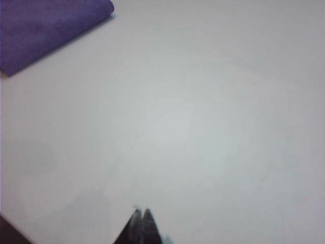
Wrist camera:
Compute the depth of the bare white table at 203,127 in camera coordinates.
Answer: Depth: 7.5 in.
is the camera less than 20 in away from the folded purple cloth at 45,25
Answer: Yep
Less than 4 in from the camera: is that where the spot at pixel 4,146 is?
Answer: Nope
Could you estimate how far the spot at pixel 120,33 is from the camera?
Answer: The camera is 11.1 in from the spot at pixel 120,33.
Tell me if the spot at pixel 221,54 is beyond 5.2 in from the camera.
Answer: Yep
